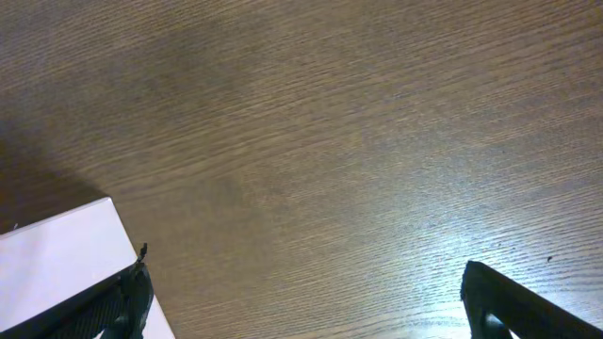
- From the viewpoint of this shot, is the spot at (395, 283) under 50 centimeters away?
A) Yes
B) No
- A)
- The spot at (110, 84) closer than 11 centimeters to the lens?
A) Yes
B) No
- B)
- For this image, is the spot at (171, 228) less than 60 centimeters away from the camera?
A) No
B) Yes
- B)
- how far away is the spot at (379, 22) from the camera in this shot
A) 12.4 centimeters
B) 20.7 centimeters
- B)
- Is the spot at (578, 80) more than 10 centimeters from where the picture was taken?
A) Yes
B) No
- A)
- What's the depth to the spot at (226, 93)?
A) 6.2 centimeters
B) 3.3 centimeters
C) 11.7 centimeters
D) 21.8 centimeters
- D)
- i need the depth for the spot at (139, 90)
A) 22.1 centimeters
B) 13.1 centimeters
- A)
